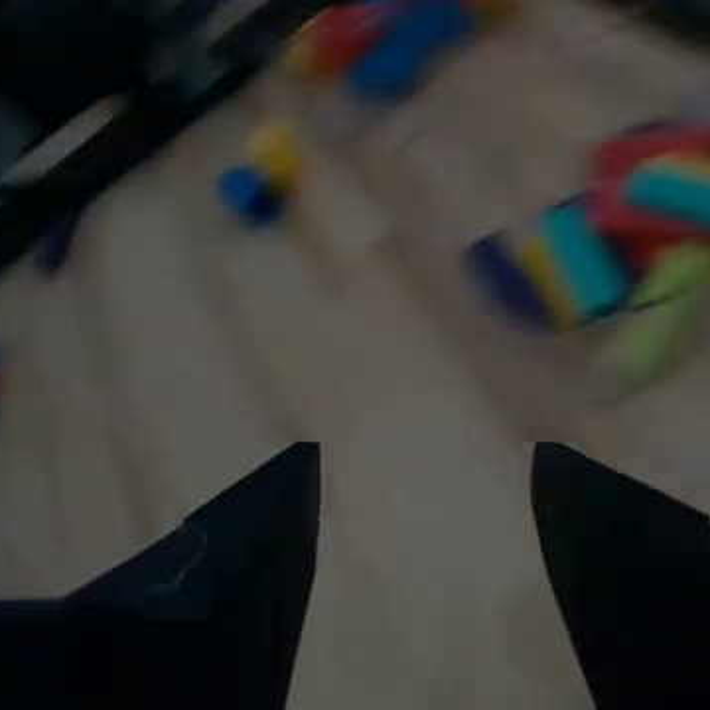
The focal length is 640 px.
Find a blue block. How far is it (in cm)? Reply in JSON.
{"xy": [590, 269], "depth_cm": 35.9}
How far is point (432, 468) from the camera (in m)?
0.377
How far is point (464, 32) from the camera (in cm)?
55.9
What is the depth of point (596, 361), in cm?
36.7
